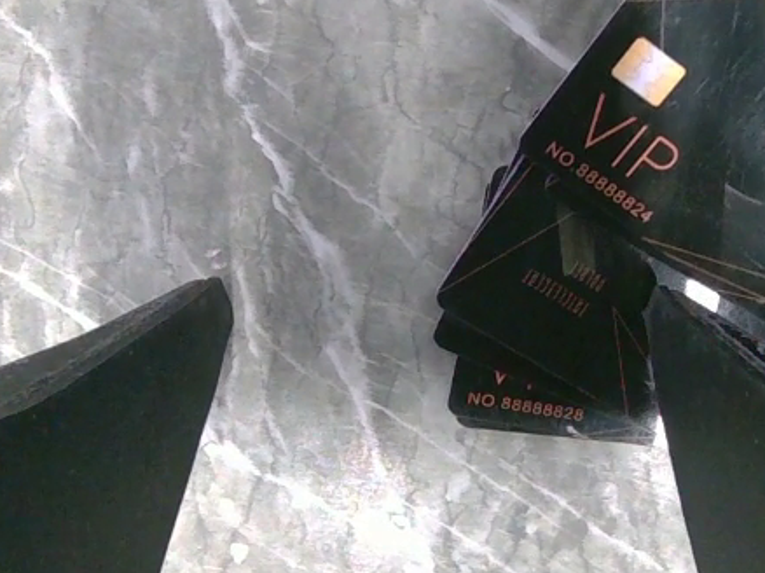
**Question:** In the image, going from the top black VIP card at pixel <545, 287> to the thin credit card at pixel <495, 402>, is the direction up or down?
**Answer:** Down.

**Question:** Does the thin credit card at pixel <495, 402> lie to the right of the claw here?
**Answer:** Yep.

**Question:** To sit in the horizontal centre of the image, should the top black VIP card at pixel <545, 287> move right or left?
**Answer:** Left.

